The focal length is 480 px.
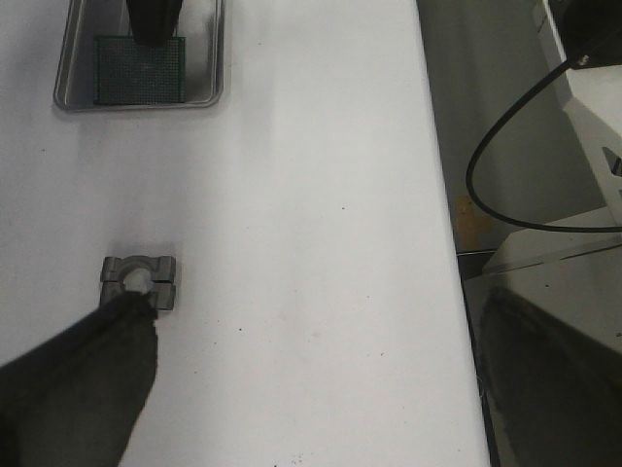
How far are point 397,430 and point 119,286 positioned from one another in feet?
0.724

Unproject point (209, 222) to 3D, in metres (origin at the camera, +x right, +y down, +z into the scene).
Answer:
(-0.081, 0.008, 0.378)

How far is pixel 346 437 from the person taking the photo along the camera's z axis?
324 mm

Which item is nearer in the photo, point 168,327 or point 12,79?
point 168,327

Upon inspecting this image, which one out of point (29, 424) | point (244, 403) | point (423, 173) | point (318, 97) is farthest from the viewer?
point (318, 97)

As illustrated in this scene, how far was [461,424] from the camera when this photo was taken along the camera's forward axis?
1.065 ft

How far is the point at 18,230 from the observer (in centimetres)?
37.8

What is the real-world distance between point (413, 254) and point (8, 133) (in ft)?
1.157

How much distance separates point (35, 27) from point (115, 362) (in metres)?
0.465

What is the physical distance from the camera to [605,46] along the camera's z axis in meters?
0.386

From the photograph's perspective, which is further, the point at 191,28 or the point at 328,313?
the point at 191,28

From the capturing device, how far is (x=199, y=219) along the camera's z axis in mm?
379

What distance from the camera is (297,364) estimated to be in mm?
340

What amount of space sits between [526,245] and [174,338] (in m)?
0.669

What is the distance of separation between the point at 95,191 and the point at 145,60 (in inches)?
4.99

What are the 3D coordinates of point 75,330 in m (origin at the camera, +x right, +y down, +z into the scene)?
(-0.040, 0.020, 0.082)

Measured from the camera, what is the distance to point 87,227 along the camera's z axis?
1.241 feet

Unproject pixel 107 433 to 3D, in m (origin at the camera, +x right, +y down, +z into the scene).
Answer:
(-0.037, 0.040, 0.086)

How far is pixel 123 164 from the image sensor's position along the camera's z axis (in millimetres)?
397

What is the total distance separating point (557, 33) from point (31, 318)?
1.566 ft

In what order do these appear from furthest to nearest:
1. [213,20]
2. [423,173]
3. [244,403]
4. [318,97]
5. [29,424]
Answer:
1. [213,20]
2. [318,97]
3. [423,173]
4. [244,403]
5. [29,424]

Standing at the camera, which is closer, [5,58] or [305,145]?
[305,145]

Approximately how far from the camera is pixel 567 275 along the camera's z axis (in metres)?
0.666
